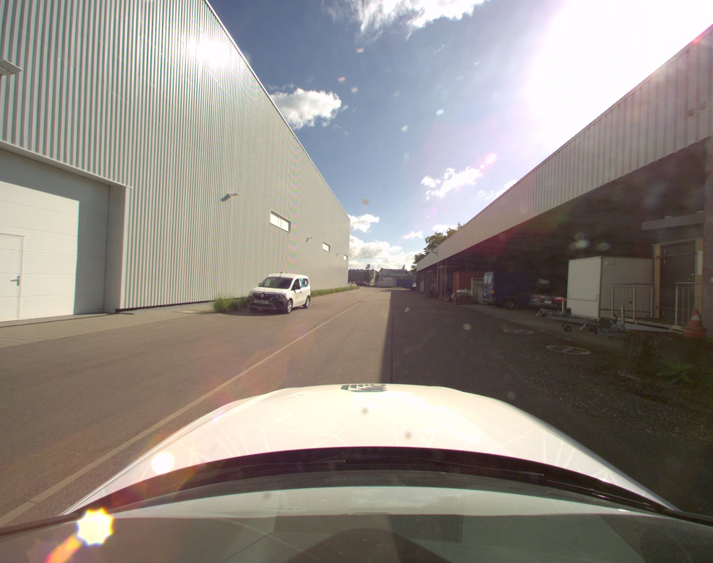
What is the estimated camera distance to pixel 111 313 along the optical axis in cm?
968

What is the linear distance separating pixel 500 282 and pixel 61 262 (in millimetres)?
19344

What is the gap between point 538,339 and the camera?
7.45 m

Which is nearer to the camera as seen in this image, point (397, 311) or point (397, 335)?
point (397, 335)

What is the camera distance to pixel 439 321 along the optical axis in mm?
11082

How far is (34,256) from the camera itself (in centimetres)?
786

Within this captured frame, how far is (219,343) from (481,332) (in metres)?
7.43

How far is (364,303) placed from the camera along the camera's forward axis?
20926 millimetres

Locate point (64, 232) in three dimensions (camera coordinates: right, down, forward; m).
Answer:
(-8.91, -1.48, 8.54)

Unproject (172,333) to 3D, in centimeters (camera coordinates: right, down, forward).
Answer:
(-480, 133, 730)

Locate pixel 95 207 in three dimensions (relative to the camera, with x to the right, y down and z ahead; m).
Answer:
(-8.78, -2.46, 9.40)

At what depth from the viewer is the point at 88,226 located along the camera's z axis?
30.2 ft

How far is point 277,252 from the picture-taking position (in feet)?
73.6

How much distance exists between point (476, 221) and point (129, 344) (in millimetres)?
16681

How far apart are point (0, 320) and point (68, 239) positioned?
2680mm

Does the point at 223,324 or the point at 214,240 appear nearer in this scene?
the point at 223,324

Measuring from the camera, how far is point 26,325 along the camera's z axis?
24.1 feet

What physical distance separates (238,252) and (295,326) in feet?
31.9

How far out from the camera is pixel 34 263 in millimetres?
7860

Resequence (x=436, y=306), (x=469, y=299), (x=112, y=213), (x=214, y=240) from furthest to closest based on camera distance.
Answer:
(x=469, y=299) → (x=436, y=306) → (x=214, y=240) → (x=112, y=213)

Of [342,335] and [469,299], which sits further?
[469,299]

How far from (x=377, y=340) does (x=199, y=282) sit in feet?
34.4

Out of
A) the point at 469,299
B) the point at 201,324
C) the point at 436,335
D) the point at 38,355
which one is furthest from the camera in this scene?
the point at 469,299
